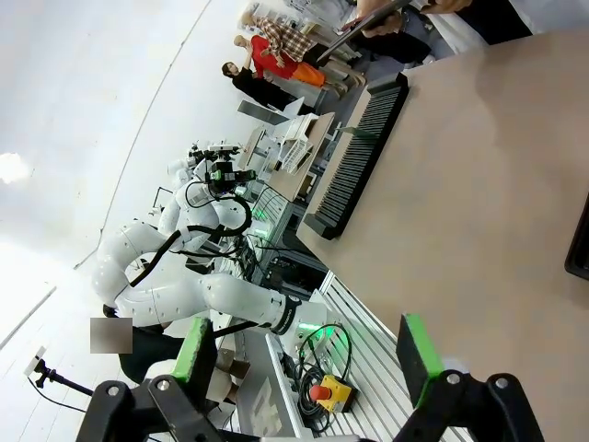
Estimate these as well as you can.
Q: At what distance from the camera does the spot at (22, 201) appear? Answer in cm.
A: It's roughly 418 cm from the lens.
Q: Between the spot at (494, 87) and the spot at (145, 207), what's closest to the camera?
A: That would be the spot at (494, 87).
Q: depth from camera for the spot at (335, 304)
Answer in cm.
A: I'd estimate 104 cm.
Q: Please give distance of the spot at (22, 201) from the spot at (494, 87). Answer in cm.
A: approx 617 cm
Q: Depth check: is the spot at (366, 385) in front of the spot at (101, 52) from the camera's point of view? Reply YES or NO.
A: YES
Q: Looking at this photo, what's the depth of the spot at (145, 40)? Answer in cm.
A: That's 407 cm.
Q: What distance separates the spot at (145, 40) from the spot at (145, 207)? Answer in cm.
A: Around 265 cm.
